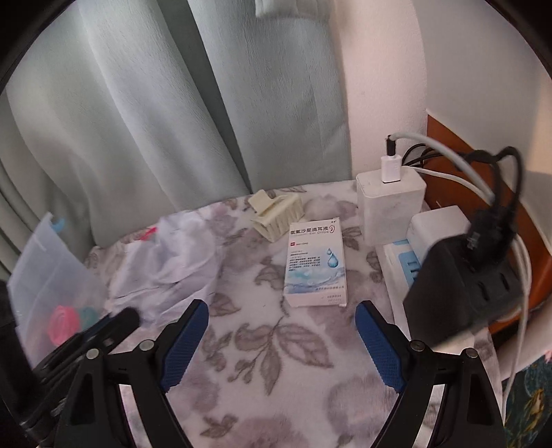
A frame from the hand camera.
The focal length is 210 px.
How far into the scene is point (283, 210), counting from the camera (centimetres)? Format: JSON

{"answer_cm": 20.9}

Work out how far point (126, 329) is from the camera's viewpoint. In centimetres, please. Format: JSON

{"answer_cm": 11.7}

i need the depth for point (224, 152)
In centimetres, please. Format: JSON

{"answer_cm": 19.9}

